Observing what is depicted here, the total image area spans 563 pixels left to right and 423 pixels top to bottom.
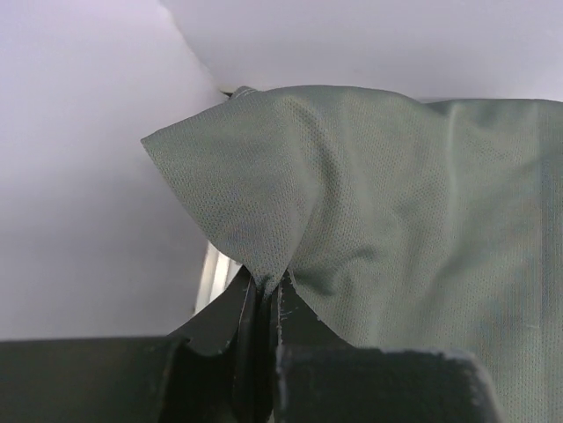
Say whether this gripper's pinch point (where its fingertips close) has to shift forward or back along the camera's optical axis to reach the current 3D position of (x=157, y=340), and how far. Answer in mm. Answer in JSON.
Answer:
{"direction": "back", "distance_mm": 114}

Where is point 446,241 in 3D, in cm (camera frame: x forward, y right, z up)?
(20.0, 9.3, -1.6)

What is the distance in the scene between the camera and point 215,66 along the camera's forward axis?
0.228m

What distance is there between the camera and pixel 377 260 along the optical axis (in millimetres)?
191

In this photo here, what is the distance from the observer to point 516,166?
211 mm

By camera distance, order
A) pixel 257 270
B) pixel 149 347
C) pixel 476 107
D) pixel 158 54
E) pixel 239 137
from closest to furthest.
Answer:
pixel 149 347, pixel 257 270, pixel 239 137, pixel 158 54, pixel 476 107

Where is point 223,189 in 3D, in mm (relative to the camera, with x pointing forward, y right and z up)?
(132, -25, 9)

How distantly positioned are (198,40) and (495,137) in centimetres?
19.3

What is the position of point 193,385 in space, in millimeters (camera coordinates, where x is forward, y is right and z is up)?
(41, -11, -21)

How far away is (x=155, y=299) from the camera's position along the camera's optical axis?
182mm

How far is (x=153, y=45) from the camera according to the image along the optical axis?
0.177 meters

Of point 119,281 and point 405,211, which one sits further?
point 405,211

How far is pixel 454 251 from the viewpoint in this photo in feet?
0.655

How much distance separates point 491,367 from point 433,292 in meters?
0.045

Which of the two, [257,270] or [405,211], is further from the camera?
[405,211]

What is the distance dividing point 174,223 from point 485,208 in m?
0.186

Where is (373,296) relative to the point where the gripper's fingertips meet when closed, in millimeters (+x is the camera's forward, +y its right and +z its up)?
(39, 55, -20)

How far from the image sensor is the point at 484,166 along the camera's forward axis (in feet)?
0.692

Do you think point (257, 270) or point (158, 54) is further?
point (158, 54)

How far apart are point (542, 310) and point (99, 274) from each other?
0.223 meters

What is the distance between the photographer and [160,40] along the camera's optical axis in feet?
0.600

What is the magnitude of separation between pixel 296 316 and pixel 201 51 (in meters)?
0.190

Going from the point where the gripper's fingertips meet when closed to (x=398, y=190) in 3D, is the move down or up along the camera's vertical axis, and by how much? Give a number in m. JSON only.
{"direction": "up", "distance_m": 0.038}

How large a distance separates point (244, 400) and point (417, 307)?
15.1 centimetres

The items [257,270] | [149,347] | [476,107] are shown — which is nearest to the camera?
[149,347]

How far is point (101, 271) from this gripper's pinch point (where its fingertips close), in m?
0.073

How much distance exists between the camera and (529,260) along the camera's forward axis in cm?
19.3
